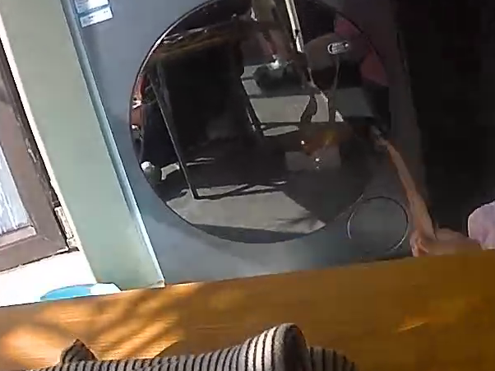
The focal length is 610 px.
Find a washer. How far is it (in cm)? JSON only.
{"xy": [235, 30], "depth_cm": 109.6}
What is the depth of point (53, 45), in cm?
110.2
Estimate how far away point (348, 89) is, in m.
1.180
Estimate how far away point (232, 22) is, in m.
1.087
